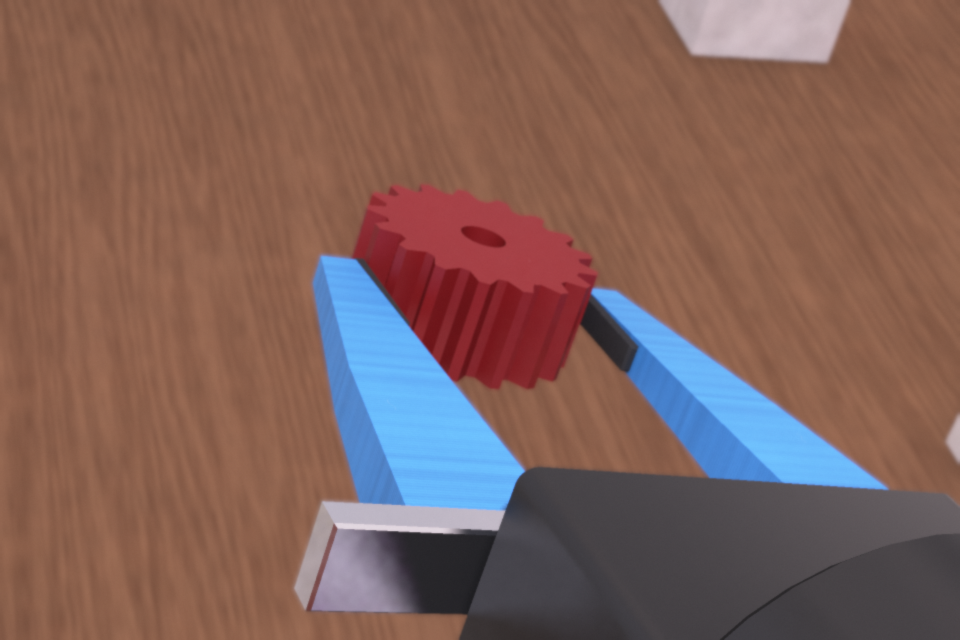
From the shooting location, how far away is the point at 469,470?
265 millimetres

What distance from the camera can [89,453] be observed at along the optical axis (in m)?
1.779

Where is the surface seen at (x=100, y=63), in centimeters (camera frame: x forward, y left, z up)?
(231.9, 47.1, 31.8)

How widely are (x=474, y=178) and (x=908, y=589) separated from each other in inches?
82.42

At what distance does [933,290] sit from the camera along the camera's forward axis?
2312mm

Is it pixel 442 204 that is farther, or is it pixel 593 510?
pixel 442 204

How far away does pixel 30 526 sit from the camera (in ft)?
5.545

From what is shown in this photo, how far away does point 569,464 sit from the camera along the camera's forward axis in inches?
75.28

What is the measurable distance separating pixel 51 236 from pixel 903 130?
1.225 m

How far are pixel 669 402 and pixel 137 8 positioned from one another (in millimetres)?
2212

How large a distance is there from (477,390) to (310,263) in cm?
25.8

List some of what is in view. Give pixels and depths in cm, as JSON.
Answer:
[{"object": "gear", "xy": [478, 282], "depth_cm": 31.9}]

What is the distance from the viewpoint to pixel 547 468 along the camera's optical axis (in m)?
0.245

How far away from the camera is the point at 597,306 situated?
345mm

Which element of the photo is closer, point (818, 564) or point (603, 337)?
point (818, 564)

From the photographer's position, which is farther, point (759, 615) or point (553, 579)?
point (553, 579)

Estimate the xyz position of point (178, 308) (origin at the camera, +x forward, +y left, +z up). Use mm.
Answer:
(1977, 319, 12)

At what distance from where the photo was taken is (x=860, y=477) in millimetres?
305
